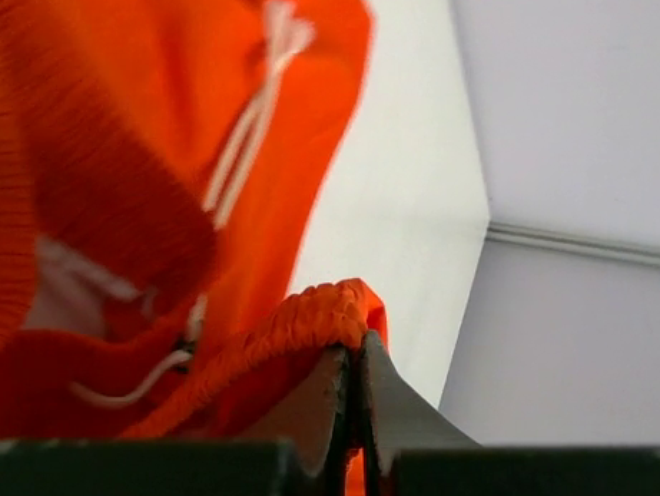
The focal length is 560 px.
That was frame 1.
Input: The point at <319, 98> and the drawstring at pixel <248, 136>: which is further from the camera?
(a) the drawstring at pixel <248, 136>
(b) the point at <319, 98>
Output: (b)
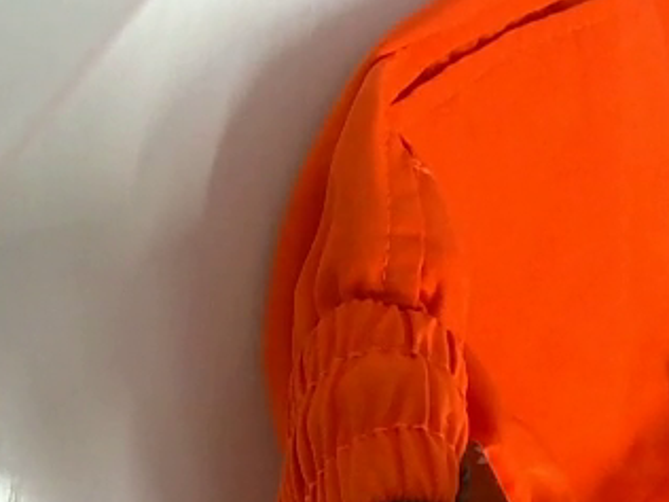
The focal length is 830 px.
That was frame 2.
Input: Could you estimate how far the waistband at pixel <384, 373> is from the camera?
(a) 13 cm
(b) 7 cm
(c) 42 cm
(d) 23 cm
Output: (a)
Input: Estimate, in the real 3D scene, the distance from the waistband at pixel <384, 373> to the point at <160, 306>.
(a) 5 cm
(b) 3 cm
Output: (a)
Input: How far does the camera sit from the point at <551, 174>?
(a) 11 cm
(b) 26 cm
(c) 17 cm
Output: (b)
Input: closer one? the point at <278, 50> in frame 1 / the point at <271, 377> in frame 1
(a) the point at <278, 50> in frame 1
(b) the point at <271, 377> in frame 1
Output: (b)
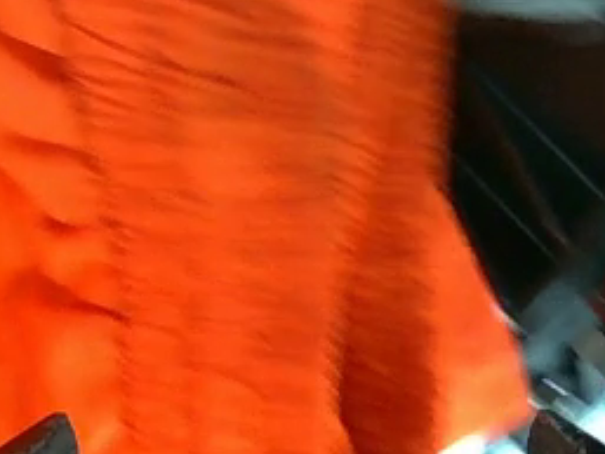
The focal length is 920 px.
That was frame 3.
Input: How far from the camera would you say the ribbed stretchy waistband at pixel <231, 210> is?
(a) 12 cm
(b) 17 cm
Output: (b)
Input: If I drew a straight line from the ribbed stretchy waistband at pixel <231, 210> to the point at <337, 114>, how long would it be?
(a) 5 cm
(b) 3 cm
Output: (b)
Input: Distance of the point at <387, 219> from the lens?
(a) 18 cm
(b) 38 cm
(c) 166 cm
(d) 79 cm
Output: (a)
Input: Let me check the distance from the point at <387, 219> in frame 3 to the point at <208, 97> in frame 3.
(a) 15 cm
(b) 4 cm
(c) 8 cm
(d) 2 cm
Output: (b)
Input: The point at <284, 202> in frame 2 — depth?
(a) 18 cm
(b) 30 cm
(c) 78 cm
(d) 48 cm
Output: (a)
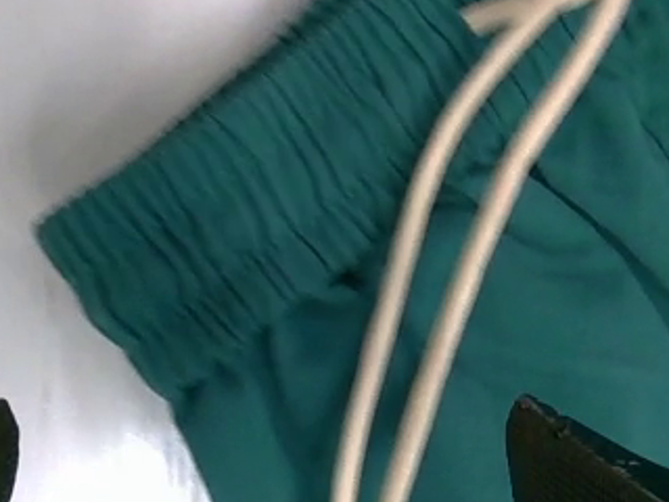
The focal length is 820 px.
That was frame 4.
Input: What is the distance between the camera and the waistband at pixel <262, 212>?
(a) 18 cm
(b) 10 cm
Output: (a)
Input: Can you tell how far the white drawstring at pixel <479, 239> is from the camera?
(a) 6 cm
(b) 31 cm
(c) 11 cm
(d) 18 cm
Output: (d)
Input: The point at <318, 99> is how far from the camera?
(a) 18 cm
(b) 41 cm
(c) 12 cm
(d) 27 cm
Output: (a)
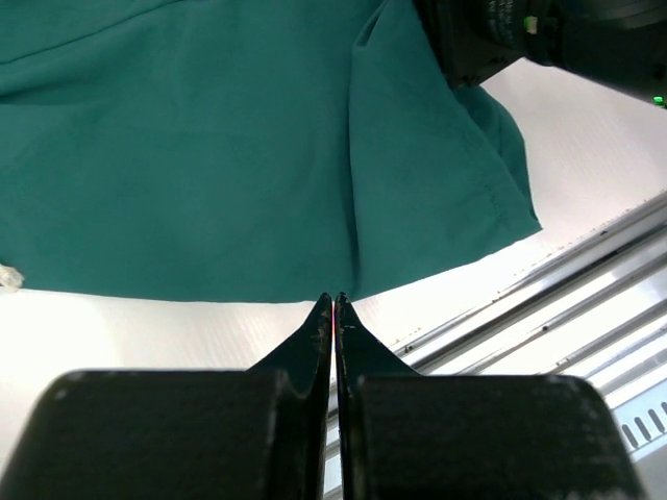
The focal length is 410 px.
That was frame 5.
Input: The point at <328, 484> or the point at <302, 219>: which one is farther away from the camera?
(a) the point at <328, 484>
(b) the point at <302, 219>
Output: (b)
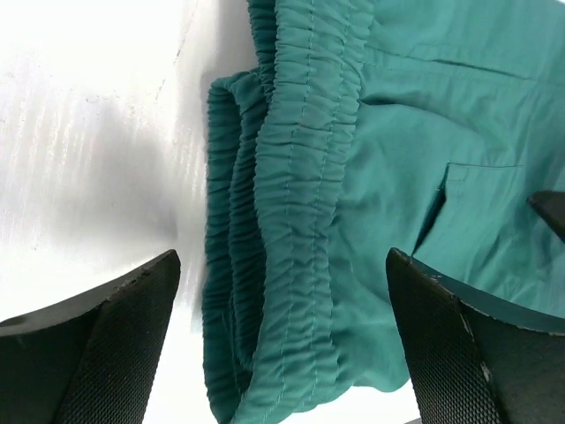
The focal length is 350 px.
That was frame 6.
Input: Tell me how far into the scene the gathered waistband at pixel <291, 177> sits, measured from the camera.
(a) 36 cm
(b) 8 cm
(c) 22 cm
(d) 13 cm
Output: (d)
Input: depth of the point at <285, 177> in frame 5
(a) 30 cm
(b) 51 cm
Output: (a)
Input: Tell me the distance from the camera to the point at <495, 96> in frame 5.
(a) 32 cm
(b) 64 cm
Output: (a)
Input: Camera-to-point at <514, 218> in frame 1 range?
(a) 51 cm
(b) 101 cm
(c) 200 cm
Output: (b)
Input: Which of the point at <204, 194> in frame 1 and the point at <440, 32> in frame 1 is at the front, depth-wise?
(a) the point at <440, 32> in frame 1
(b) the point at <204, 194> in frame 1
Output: (b)
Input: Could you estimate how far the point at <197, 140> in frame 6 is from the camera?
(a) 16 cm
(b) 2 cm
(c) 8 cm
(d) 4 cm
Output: (a)
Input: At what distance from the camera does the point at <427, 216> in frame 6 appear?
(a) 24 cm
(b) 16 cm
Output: (a)
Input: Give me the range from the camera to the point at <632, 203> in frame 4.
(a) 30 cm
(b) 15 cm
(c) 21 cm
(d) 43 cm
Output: (c)
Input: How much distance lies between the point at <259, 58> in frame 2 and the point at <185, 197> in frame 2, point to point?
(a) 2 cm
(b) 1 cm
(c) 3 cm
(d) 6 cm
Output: (c)
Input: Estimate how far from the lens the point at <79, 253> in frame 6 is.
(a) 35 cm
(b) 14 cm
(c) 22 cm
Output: (b)
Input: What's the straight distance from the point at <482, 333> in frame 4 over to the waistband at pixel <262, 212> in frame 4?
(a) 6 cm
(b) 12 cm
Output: (a)
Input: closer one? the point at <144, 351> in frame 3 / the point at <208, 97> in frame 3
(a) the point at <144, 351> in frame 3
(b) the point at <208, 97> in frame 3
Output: (b)
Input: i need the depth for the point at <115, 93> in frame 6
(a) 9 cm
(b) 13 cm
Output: (b)
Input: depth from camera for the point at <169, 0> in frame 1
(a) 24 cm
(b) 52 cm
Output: (a)
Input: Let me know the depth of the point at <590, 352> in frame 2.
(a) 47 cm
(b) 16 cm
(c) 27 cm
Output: (c)
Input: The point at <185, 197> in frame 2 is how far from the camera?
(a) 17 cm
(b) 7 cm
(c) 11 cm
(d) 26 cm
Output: (a)
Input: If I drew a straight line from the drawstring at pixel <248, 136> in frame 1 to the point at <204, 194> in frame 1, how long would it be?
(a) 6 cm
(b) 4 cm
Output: (b)
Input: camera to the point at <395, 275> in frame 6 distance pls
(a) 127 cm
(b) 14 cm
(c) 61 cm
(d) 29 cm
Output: (b)
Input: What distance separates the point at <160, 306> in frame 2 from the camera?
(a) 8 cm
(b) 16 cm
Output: (b)
